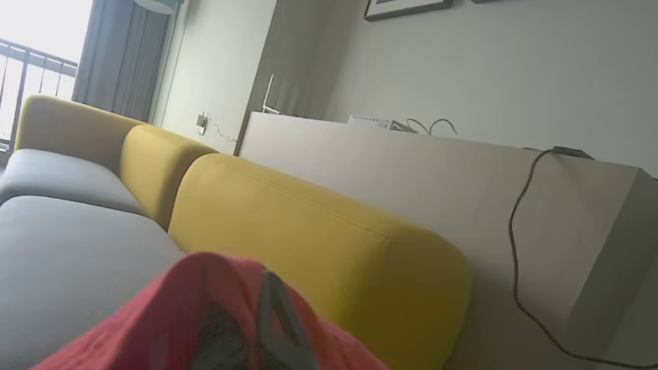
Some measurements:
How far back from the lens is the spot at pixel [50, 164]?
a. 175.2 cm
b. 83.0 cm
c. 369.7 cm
a.
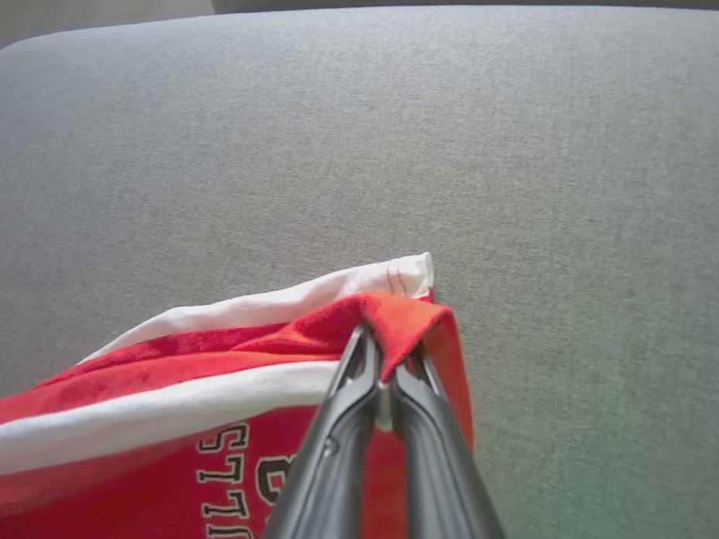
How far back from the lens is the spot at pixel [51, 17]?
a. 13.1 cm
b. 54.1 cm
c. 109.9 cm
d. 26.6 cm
c.
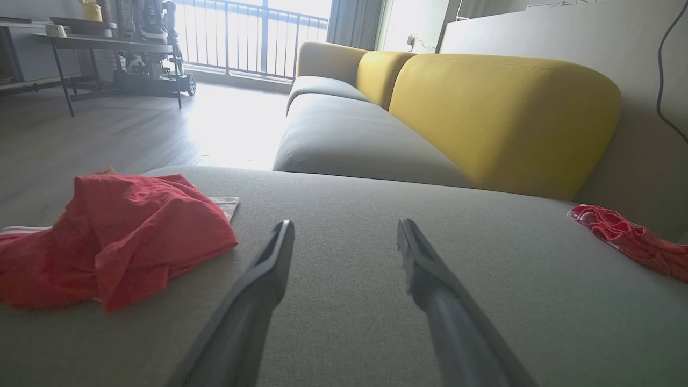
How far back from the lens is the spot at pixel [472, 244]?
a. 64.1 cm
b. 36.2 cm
b.
